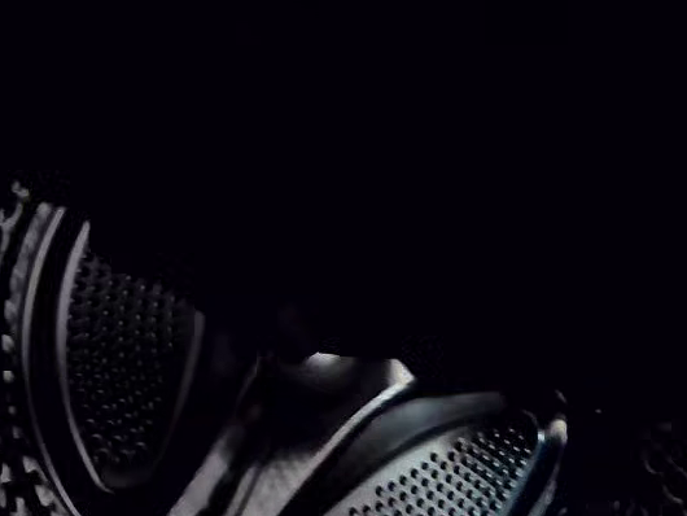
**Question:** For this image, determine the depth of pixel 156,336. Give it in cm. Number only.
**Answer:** 36.0

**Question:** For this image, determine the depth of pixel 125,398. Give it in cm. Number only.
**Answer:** 35.4

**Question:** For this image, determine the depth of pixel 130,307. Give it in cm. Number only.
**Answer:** 33.6

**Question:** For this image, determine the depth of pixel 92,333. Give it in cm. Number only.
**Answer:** 37.9

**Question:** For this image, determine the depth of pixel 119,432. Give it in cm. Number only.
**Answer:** 33.7

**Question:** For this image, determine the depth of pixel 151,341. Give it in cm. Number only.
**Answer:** 36.2

